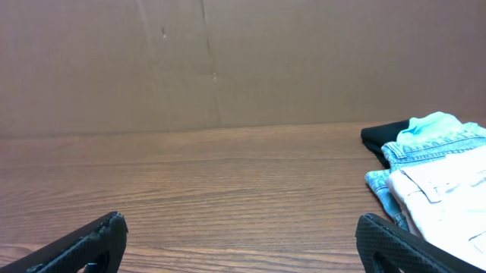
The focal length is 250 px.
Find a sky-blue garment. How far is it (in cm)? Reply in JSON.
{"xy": [439, 123], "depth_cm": 43.4}
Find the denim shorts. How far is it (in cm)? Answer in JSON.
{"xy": [422, 151], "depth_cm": 36.3}
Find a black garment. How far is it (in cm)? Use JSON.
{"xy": [378, 135], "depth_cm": 46.2}
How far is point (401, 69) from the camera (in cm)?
55.2
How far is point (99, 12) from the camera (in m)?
0.558
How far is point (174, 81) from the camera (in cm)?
61.0
